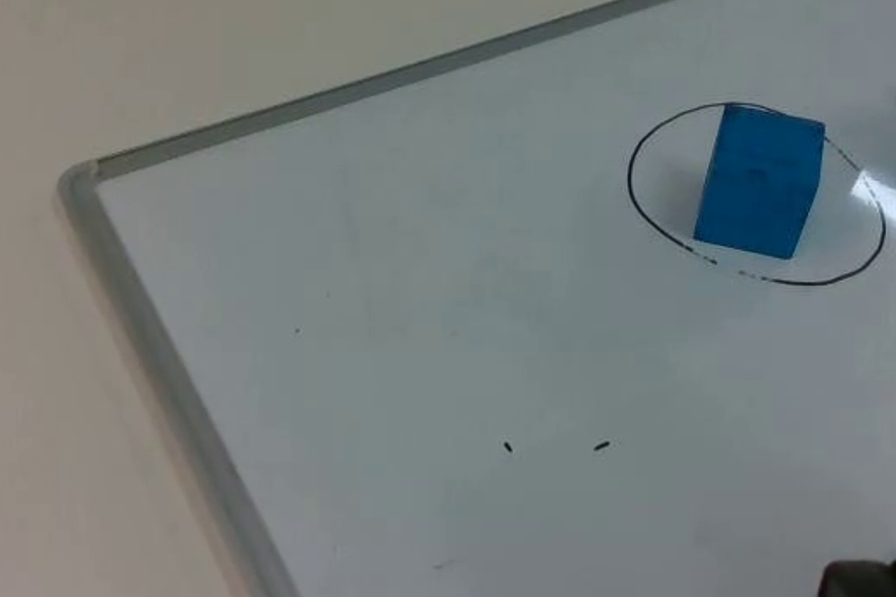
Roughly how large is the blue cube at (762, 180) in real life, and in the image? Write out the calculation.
Physical size ≈ 6.7 cm
Edge pixels: (747, 251), (777, 115)
Size in the image = √((777 − 747)² + (251 − 115)²) = 139 px
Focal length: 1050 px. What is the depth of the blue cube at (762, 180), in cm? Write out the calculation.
Depth = focal length × physical size ÷ size in the image = 1050 × 6.7 ÷ 139 = 50.6 cm
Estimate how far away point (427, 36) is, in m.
0.650
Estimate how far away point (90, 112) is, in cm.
59.1
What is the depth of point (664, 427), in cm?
46.2
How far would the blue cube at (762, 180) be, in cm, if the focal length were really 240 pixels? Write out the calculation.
Depth = focal length × physical size ÷ size in the image = 240 × 6.7 ÷ 139 = 11.6 cm
